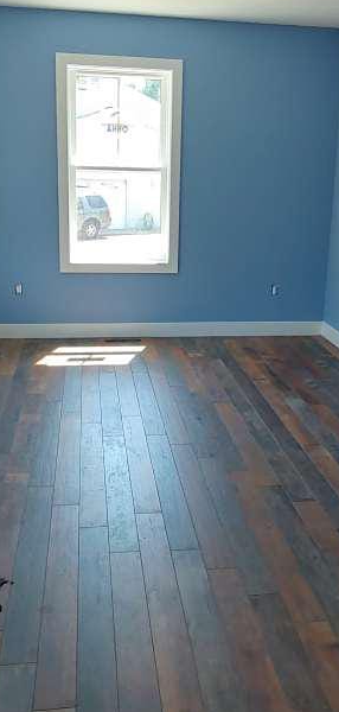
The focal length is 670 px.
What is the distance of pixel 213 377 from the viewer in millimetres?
4665

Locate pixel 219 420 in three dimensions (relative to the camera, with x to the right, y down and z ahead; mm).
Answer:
(297, 376, 3909)

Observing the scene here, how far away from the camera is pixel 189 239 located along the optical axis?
5521mm

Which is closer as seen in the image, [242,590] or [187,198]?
[242,590]

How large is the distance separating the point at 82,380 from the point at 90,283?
1255 mm

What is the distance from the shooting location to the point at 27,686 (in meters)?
1.96

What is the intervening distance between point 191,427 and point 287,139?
9.32ft

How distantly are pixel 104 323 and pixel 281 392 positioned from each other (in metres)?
1.84

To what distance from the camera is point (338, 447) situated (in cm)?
361

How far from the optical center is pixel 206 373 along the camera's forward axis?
4.76 m

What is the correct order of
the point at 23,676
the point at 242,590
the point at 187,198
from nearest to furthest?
1. the point at 23,676
2. the point at 242,590
3. the point at 187,198

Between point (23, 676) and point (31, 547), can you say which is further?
point (31, 547)

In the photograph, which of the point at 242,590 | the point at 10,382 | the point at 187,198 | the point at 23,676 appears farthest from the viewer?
the point at 187,198

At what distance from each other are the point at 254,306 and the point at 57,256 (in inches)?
67.9

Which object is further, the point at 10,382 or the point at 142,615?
the point at 10,382

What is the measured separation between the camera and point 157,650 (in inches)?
82.7

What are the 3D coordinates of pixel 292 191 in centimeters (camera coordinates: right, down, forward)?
(103, -138, 555)

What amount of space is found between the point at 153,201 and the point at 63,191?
75 centimetres

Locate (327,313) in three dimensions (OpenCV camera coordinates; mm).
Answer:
(1385, -372, 5802)

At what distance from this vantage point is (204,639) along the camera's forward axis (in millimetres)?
2155

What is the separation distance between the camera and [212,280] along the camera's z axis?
5.65 metres

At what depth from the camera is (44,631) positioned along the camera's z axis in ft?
7.16

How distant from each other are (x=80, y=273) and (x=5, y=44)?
180 centimetres
